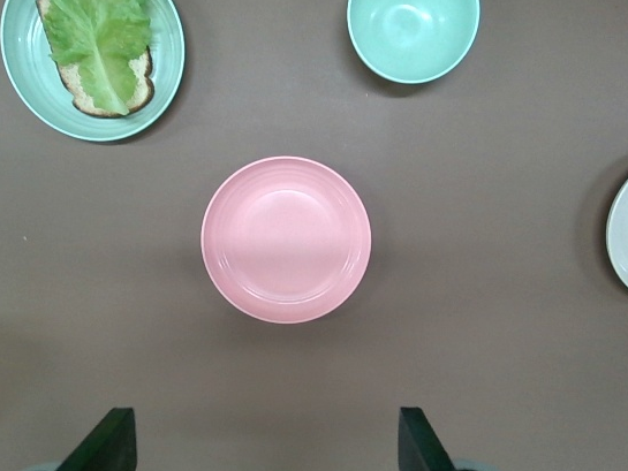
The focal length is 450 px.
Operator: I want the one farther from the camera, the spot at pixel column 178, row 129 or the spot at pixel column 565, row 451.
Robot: The spot at pixel column 565, row 451
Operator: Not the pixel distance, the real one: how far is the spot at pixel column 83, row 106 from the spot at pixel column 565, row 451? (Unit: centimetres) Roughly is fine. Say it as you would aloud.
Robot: Seventy-four centimetres
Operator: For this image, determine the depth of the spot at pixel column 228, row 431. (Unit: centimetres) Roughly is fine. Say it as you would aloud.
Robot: Fifty-eight centimetres
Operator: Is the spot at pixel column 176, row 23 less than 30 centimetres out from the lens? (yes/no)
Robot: No
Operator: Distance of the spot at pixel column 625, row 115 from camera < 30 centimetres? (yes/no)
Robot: No
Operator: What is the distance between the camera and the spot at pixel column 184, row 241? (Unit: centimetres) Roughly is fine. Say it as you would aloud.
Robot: Fifty-four centimetres
